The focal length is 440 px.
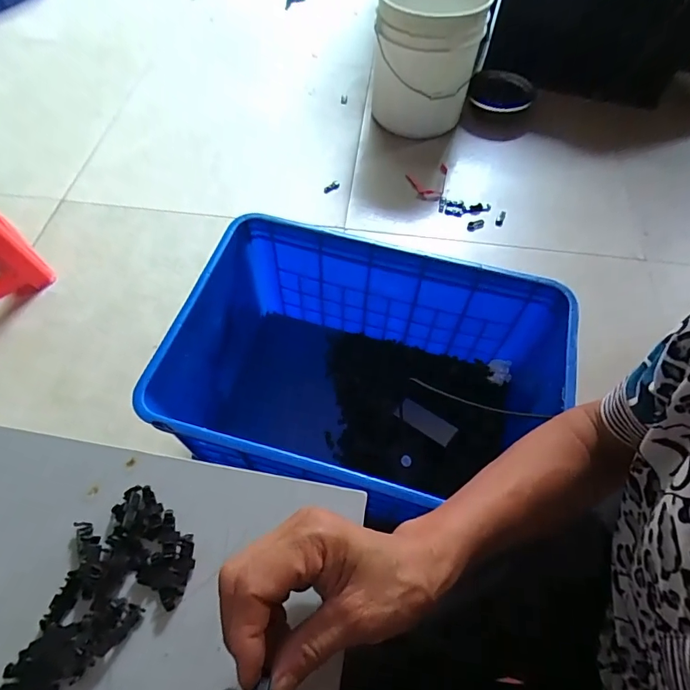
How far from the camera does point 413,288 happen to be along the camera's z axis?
82.4 cm

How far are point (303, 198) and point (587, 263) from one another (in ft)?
2.81

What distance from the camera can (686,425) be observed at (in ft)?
0.86

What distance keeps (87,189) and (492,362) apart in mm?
1308

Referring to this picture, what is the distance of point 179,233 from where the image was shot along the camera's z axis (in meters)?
1.21

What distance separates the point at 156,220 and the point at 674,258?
1386 mm

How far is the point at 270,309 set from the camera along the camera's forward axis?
40.26 inches

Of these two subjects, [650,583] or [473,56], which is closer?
[650,583]

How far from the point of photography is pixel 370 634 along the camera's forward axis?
0.22m

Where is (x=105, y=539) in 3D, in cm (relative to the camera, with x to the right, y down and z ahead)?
(-15.9, 12.9, 29.5)

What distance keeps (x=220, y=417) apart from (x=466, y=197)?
3.029 ft

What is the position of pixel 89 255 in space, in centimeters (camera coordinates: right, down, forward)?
(-67.7, -23.6, 117.6)

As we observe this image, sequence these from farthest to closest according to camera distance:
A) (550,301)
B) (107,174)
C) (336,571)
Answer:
(107,174) → (550,301) → (336,571)

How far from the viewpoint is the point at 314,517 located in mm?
228

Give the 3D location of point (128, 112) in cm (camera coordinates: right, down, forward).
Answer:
(-61.6, -66.1, 126.4)

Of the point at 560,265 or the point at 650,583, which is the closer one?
the point at 650,583

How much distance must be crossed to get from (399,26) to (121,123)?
83.6cm

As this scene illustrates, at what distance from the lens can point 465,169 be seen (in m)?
1.33

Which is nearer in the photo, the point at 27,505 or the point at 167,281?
the point at 27,505

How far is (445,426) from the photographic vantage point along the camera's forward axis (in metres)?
0.85

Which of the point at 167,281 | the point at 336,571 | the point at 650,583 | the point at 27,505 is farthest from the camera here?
the point at 167,281

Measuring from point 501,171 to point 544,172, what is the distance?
0.12 metres

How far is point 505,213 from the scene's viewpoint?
123.3 centimetres
